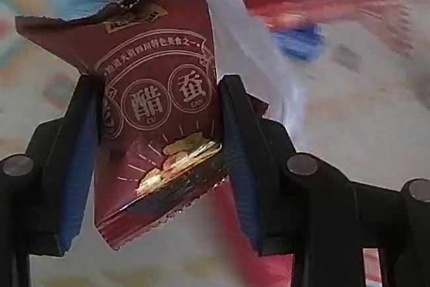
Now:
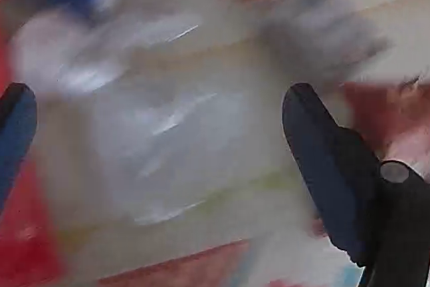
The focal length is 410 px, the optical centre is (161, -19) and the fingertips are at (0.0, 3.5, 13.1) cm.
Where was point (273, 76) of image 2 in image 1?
[429, 119]
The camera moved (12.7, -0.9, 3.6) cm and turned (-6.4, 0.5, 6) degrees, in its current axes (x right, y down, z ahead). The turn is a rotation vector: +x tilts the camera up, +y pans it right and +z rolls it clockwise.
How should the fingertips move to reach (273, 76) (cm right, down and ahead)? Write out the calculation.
In image 1: (429, 119)
Lens distortion: too large to triangulate
Depth by eye: about 20.4 cm
Right of the camera: about 5.9 cm
Down from the camera: about 5.0 cm
Offset = (right, down, depth) - fingertips = (5.9, 5.0, 20.4) - (0.0, 3.5, 13.1) = (5.9, 1.5, 7.3) cm
Would the fingertips close on that exact spot? no
